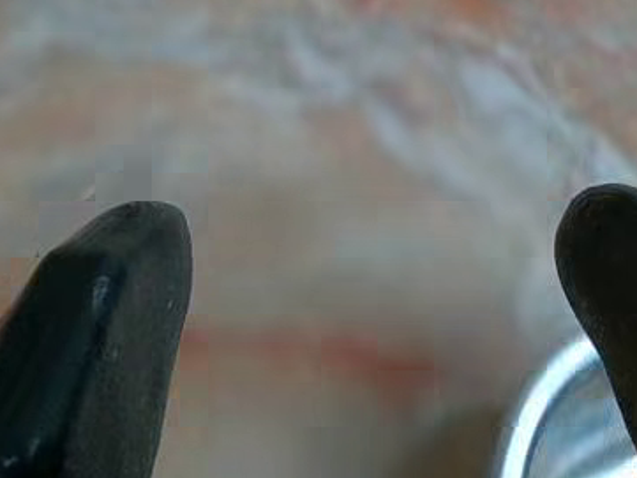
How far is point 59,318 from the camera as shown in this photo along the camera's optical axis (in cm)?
6.7

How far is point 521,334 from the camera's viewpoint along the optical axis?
0.217m

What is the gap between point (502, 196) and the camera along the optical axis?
0.799ft

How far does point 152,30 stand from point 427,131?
0.102 metres

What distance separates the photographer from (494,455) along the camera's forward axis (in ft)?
0.502

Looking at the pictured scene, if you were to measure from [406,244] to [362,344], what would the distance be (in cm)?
3.8

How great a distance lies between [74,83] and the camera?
218mm

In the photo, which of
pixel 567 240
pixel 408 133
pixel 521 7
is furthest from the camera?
pixel 521 7

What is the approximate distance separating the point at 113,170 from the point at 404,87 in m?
0.111

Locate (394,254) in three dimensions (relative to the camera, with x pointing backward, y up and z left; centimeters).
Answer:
(-21.9, -0.5, -2.3)

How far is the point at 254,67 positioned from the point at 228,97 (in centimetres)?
1.8

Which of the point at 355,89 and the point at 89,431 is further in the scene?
the point at 355,89

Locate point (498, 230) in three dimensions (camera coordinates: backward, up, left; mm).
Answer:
(-235, 3, -60)

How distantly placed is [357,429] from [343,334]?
0.026m

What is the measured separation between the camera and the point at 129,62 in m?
0.228

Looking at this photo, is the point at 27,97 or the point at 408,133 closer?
the point at 27,97

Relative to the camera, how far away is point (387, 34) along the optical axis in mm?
269

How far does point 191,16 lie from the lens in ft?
0.806

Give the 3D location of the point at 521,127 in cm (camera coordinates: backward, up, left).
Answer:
(-26.3, 4.2, -7.6)

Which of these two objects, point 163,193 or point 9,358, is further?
point 163,193

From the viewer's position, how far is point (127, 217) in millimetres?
92

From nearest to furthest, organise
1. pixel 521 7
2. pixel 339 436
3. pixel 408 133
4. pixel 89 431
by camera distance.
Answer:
pixel 89 431, pixel 339 436, pixel 408 133, pixel 521 7

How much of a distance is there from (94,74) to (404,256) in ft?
0.371
